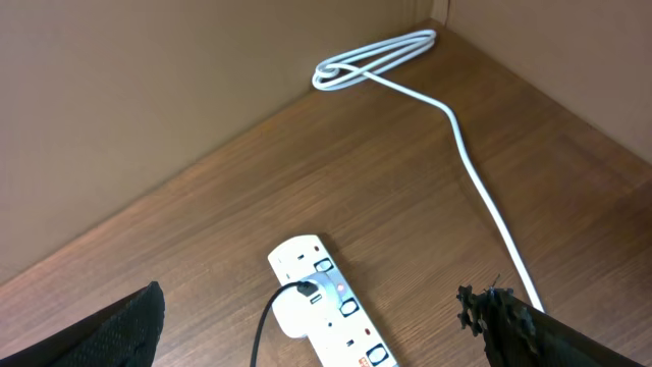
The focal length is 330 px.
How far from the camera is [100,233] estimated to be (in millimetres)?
494

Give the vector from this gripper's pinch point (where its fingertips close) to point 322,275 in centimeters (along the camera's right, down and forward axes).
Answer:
(0.0, 6.4, 25.6)

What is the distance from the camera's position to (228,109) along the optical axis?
0.491 metres

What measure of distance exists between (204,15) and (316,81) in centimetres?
20.0

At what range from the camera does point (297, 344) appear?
37.2 cm

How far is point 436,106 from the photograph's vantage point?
0.482m

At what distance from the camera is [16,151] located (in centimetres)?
36.9

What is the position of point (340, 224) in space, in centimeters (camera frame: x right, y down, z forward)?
(2.3, 5.4, 42.7)

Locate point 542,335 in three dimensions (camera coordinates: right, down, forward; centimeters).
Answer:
(4.6, 3.2, 6.9)

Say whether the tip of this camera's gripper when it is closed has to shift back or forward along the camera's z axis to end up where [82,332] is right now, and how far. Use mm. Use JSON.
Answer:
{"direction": "back", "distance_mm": 29}

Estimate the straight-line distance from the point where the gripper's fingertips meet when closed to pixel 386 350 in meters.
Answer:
0.285

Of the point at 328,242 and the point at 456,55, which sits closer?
the point at 328,242

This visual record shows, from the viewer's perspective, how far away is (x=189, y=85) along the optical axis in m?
0.428

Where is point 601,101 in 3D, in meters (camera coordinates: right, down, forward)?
(0.338, -0.099, 0.397)

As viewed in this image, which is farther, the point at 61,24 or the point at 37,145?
the point at 37,145

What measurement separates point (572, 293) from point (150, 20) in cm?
53.0

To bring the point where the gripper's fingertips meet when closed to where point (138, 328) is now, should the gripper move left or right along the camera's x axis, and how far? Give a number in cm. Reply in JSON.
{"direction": "left", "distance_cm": 4.6}

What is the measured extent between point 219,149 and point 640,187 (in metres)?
0.554

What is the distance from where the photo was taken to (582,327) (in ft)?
1.078

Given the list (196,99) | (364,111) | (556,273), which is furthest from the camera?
(364,111)

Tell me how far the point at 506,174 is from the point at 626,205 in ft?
0.412

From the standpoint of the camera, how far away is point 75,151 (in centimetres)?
40.7

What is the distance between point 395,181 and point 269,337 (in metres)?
0.247

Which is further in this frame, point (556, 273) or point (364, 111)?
point (364, 111)

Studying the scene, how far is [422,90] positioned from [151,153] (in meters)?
0.409

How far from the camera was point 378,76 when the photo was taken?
0.510m

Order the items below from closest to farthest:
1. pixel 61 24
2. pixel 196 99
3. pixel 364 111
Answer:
1. pixel 61 24
2. pixel 196 99
3. pixel 364 111
